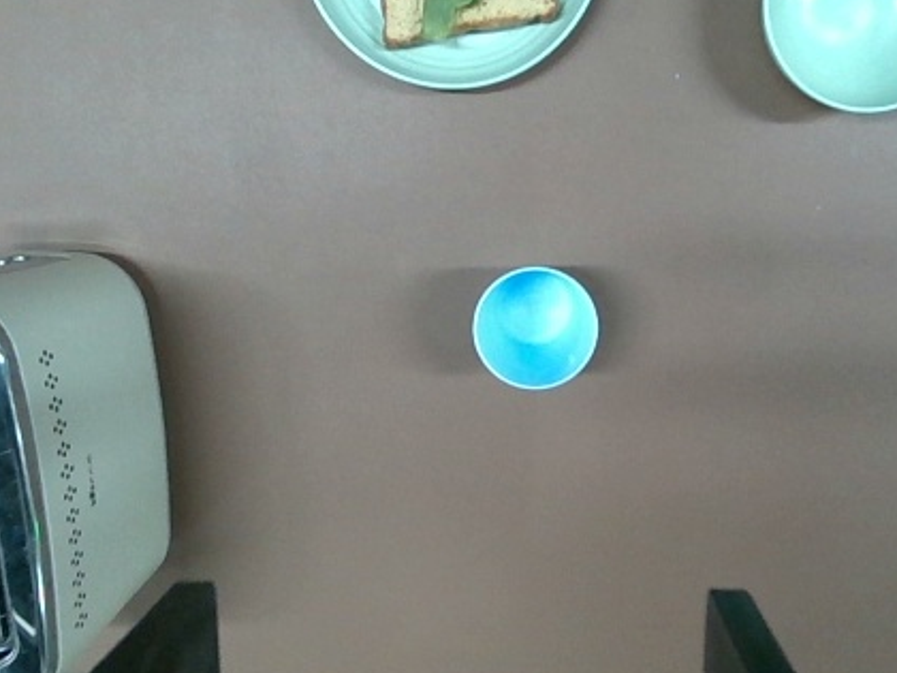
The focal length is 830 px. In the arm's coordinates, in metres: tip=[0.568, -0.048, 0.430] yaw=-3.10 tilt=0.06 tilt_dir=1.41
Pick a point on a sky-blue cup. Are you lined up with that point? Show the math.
Sky-blue cup: at (534, 327)
Going straight down, the gripper lands at: (507, 321)
Offset right in the image: about 0.019 m
Offset up in the image: about -0.005 m
Image right, in the arm's axes = (cos(yaw), sin(yaw)) = (cos(-3.10), sin(-3.10)) = (-0.999, -0.042)
Image up, in the arm's axes = (-sin(yaw), cos(yaw)) = (0.042, -0.999)
Move = offset right * image right + offset up * image up = 0.019 * (-0.999, -0.042) + (-0.005) * (0.042, -0.999) = (-0.019, 0.004) m
Goal = tip + move = (0.568, -0.048) + (-0.019, 0.004) = (0.549, -0.044) m
Distance to move = sqrt((-0.019)^2 + 0.004^2) = 0.019 m
Lined up (within 0.02 m)? 0.019 < 0.02, so yes
